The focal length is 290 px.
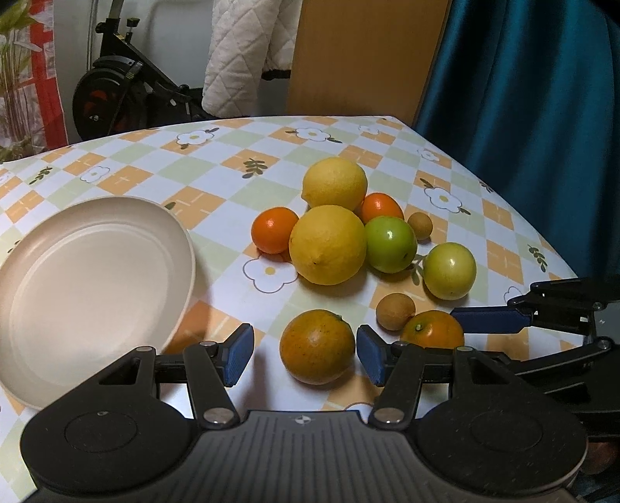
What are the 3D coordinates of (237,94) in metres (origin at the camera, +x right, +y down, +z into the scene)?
(-0.186, -0.474, 0.699)

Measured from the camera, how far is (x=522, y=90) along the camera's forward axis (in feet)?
1.184

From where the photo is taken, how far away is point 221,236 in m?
0.246

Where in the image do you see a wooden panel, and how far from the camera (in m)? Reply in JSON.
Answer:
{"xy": [360, 58], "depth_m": 0.517}

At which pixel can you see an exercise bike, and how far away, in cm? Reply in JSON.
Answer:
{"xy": [128, 93], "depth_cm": 84.7}

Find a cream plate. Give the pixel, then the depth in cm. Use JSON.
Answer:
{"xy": [93, 271], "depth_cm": 19.2}

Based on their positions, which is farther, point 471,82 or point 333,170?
point 471,82

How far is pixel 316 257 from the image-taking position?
0.190 m

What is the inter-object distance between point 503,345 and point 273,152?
1.146 ft

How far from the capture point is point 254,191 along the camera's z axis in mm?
298

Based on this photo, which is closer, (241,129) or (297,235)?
(297,235)

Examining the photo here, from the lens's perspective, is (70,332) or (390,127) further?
(390,127)

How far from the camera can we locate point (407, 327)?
0.590 ft

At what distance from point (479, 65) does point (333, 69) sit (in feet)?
1.082

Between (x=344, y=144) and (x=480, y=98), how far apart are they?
0.354m

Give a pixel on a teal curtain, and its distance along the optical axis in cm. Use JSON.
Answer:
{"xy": [523, 116], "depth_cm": 38.5}

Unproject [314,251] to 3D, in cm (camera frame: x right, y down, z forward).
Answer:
(0.7, -0.7, 19.0)

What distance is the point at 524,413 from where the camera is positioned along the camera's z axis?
48 mm

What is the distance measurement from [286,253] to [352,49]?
0.545 meters

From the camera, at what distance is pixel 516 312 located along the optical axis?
5.64 inches

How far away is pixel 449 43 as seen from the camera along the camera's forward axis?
17.07 inches
